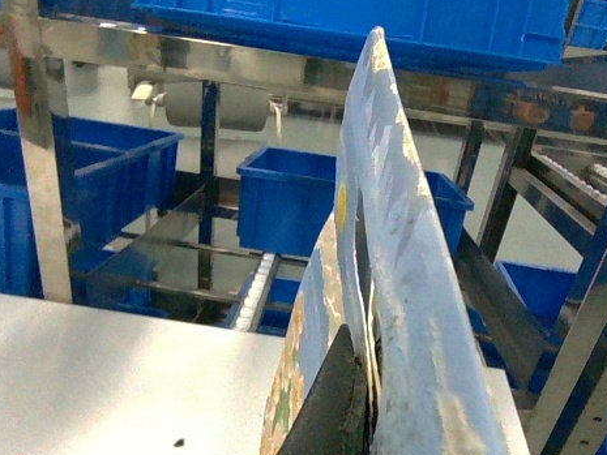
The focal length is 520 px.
How far from point 508,171 is point 5,38 (inches)? Round it. Digits only.

40

How far from point 62,355 is point 99,329 (inches)? Round it. Digits only.

2

How far from point 490,47 is point 520,170 (inches)? Round it. Digits only.

30

Need the farther of point 508,171 and point 99,329 from the camera.

point 508,171

Tell me how far into the scene point 5,38 sits, measured from the camera. I need it in inches. Round it. Digits only.

20

Can you tell how far point 490,47 is from the camera (inches)? Round it. Digits only.

18

